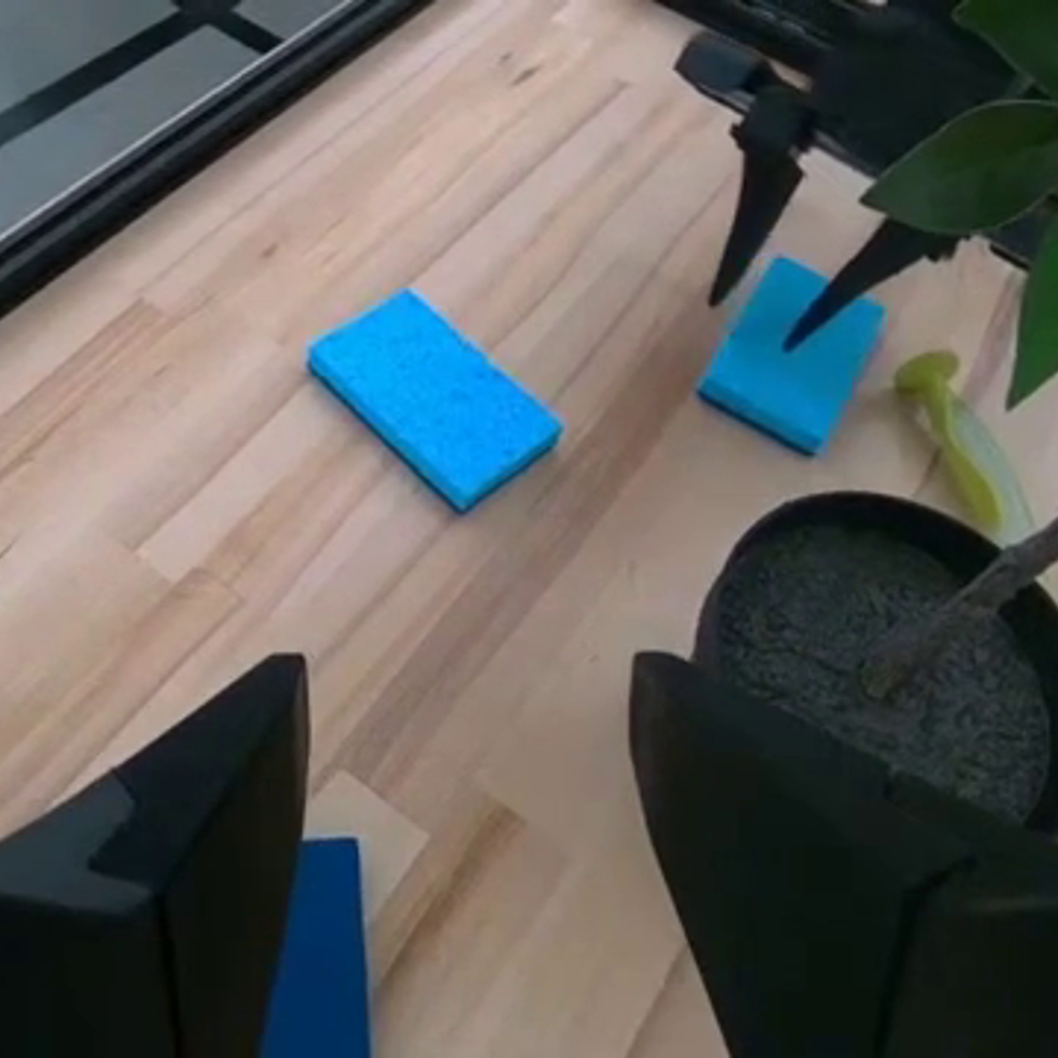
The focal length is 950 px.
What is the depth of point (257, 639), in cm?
37.2
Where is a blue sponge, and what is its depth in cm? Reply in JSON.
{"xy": [412, 377], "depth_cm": 42.6}
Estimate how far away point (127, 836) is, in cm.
6.5
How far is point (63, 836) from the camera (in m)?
0.07
